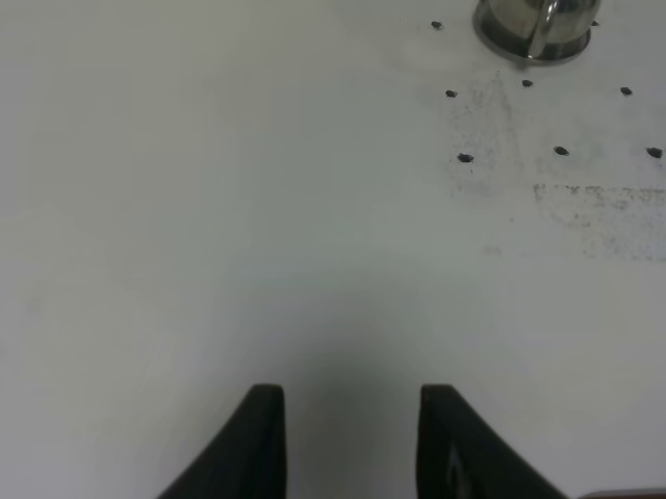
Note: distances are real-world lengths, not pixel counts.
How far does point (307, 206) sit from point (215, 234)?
61 millimetres

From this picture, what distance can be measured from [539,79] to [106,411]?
373mm

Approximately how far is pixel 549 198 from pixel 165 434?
27.6 cm

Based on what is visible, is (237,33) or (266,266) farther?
(237,33)

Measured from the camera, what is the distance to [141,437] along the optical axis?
1.075 feet

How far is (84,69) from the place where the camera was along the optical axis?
47.0 cm

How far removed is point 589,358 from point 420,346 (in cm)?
9.4

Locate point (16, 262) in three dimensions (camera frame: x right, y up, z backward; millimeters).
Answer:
(-185, -10, -374)

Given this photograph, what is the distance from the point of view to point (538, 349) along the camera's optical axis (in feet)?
1.18

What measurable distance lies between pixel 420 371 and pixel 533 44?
0.931 feet

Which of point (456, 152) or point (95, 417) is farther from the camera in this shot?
point (456, 152)

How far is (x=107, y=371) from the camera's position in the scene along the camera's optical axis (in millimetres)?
342

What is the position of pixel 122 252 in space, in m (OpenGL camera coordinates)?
(-0.127, -0.004, -0.383)

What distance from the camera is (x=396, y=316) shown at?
1.214 ft

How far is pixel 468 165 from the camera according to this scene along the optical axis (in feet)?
1.41

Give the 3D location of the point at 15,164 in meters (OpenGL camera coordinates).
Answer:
(-0.206, 0.053, -0.416)

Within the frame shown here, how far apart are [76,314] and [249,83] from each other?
21.1 cm

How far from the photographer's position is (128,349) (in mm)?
350

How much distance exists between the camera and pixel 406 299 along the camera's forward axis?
0.38m

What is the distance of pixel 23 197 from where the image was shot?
1.316ft
